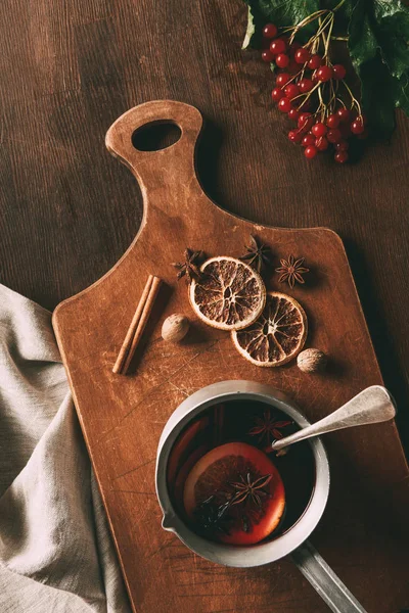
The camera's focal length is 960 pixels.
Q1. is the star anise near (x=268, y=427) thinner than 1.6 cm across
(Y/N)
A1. N

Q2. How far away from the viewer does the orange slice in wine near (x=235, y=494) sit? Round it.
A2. approximately 72 cm

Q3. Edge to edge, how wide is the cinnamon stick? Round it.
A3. approximately 1 cm

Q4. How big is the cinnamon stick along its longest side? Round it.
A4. approximately 8 cm

